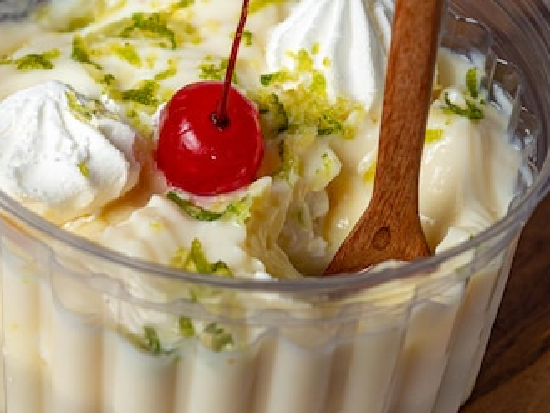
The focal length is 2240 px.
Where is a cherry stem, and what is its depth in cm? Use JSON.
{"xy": [239, 29], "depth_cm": 40.5}
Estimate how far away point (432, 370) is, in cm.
41.1
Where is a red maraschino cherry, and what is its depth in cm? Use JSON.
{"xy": [213, 124], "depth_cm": 40.8}
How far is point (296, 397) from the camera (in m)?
0.40
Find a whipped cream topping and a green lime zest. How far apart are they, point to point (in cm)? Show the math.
Whipped cream topping: at (54, 151), depth: about 41.0 cm
Green lime zest: at (199, 261), depth: about 39.5 cm
Gap in the image plane: about 3.2 cm
Depth gap = 41.0 - 39.5 = 1.5 cm
Straight-line distance = sqrt(gap in the image plane^2 + depth gap^2) = sqrt(3.2^2 + 1.5^2) = 3.5 cm
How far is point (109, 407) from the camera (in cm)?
41.5
